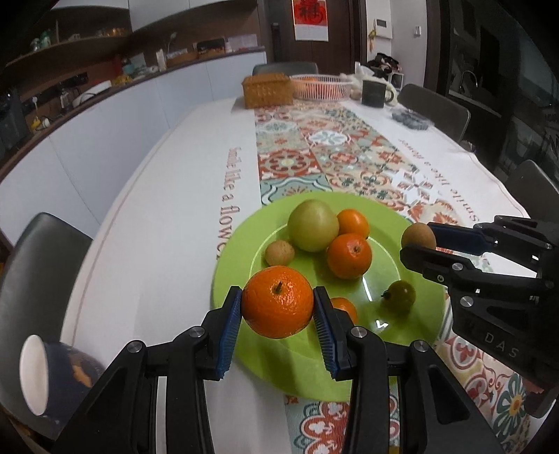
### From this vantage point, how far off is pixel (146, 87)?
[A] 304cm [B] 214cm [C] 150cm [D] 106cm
[D]

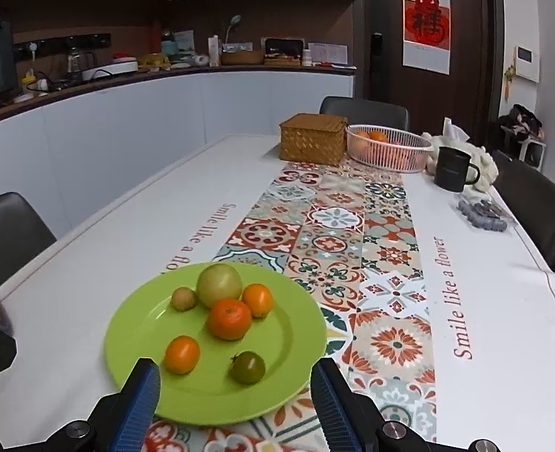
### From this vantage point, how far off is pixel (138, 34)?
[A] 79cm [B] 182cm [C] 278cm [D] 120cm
[B]

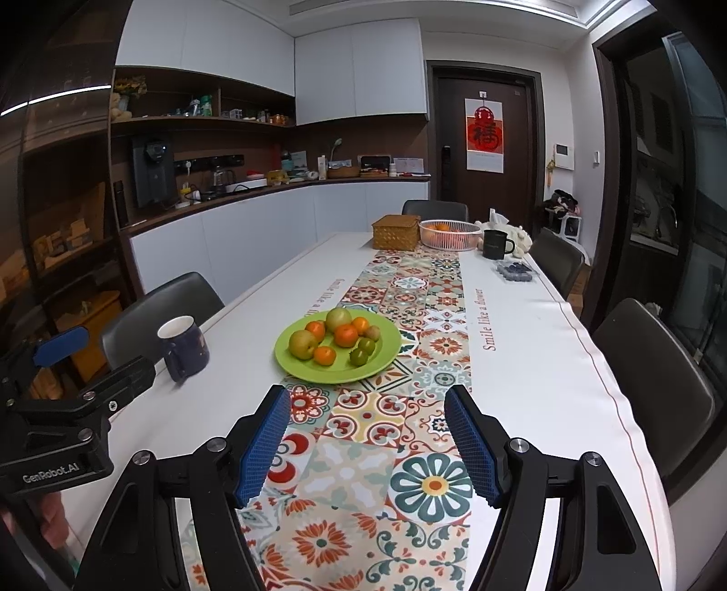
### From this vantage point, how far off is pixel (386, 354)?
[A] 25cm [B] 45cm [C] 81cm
[B]

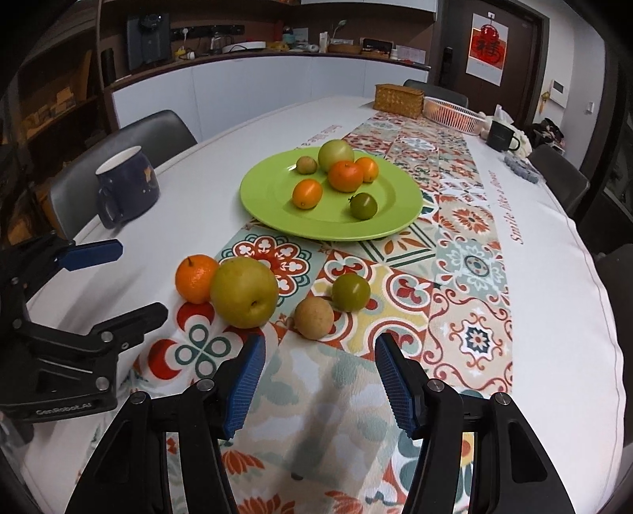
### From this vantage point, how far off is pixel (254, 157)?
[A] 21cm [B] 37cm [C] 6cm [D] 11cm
[B]

